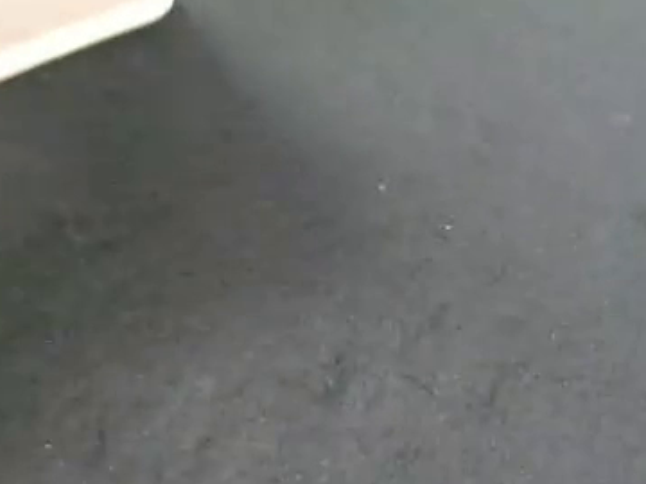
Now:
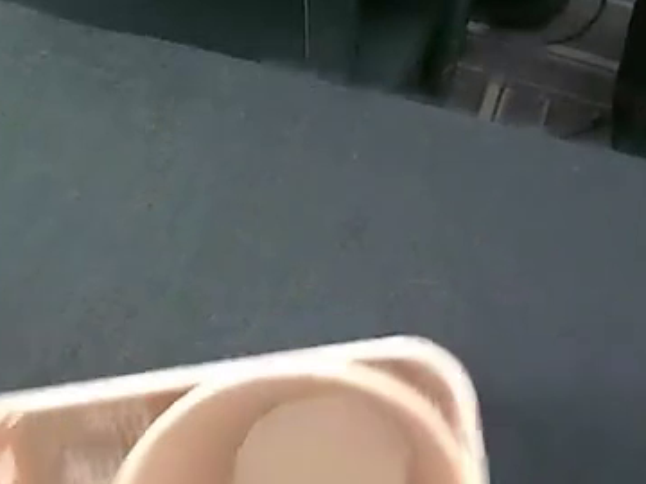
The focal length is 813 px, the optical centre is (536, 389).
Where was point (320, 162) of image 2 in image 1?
out of view
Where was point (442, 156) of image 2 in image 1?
out of view
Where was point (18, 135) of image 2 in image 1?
out of view
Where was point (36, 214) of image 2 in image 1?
out of view
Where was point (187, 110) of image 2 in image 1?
out of view
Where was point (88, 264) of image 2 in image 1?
out of view
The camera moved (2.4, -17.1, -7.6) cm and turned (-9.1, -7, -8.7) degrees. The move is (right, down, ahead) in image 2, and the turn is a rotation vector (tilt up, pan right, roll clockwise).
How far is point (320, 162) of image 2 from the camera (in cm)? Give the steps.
Same point in image 1: out of view, so can't triangulate
Depth ≈ 37.5 cm
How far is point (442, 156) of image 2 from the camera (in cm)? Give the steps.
Same point in image 1: out of view, so can't triangulate
Depth ≈ 38.3 cm
